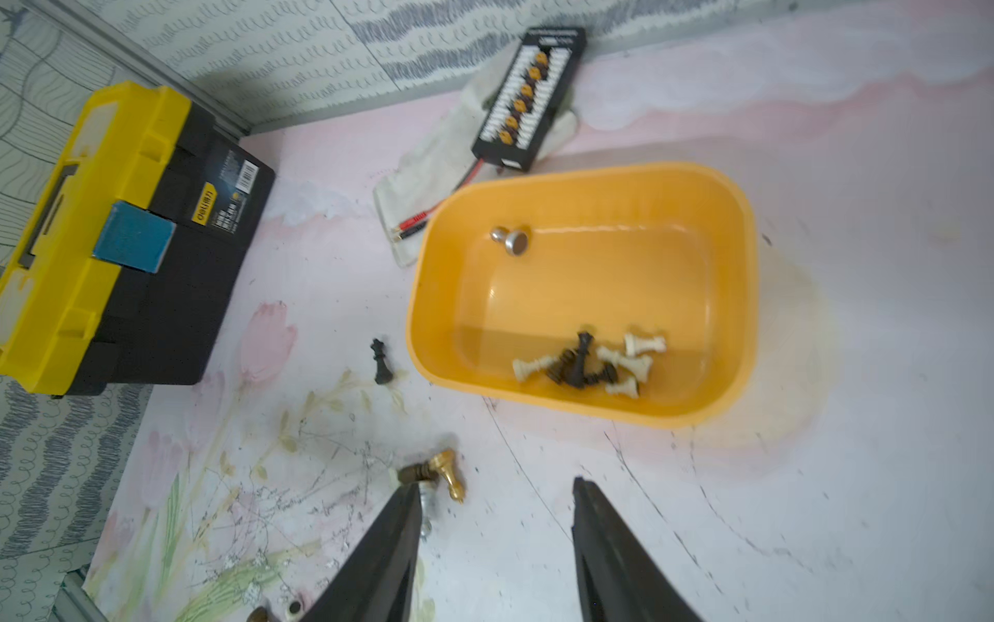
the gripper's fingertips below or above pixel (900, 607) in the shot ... above
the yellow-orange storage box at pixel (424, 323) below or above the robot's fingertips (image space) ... above
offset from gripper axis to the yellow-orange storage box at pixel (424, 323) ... 6 cm left, 6 cm down
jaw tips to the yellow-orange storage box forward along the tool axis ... 21 cm
